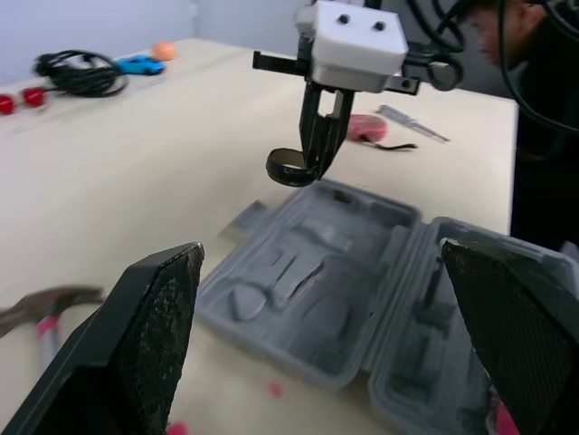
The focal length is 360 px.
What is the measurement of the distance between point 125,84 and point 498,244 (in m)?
0.61

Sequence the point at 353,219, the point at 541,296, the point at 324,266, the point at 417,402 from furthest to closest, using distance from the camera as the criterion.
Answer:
the point at 353,219 → the point at 324,266 → the point at 417,402 → the point at 541,296

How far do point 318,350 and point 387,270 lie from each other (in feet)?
0.29

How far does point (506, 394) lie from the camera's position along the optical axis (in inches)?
2.90

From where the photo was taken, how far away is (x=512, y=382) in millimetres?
71

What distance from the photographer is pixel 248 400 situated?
0.20 metres

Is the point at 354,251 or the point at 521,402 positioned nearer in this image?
the point at 521,402

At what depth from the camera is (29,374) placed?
205 mm

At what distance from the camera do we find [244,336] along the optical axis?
227 mm

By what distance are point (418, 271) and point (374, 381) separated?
0.10 m

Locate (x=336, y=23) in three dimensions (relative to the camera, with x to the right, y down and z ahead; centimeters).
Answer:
(2.1, -9.3, 17.3)

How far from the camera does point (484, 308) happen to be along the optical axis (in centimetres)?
8.1

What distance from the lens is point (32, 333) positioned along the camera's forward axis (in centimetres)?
22.6

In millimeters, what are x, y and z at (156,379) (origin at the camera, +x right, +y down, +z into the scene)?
(-26, 31, 68)

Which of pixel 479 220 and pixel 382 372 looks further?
pixel 479 220

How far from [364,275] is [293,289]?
0.06m

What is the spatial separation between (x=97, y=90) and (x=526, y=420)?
26.24 inches

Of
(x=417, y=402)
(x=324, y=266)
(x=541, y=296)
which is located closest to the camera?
(x=541, y=296)

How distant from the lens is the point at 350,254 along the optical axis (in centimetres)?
29.7

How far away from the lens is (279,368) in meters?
0.22

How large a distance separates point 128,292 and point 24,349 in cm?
21.2

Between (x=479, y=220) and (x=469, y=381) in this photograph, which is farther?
(x=479, y=220)

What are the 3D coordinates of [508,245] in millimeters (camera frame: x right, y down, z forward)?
(186, 25, 305)
